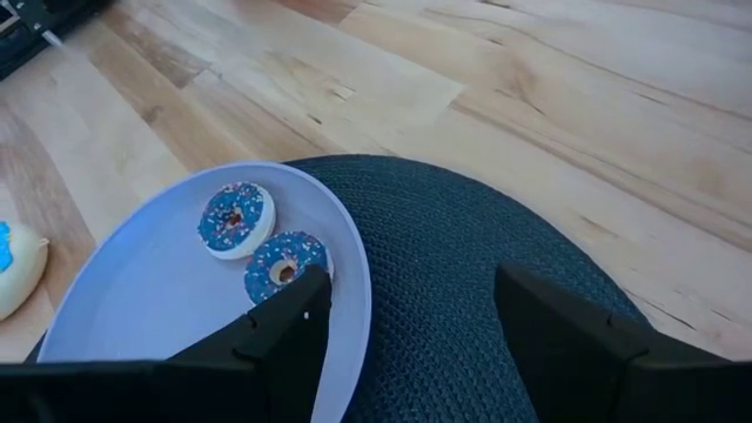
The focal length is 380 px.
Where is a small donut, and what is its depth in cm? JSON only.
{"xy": [236, 227], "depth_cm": 22.3}
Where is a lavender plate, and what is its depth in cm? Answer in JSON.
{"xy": [155, 294], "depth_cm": 23.6}
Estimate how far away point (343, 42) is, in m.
0.320
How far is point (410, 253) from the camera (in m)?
0.208
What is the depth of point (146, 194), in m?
0.296
